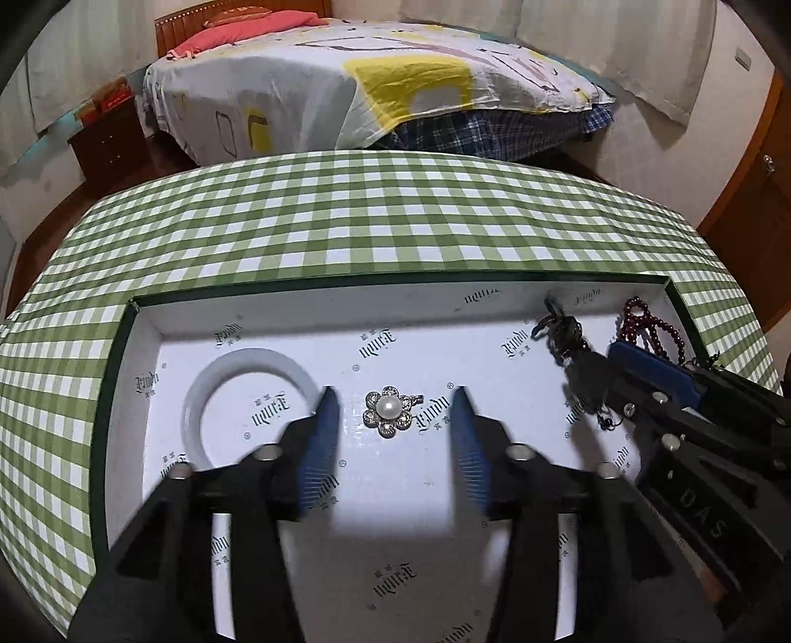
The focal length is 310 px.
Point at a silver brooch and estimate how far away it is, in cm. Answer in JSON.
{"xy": [388, 409], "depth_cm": 13.0}
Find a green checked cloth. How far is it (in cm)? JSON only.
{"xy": [322, 213], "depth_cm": 22.3}
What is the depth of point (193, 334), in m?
0.136
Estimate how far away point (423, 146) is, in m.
0.383
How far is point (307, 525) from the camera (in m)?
0.100
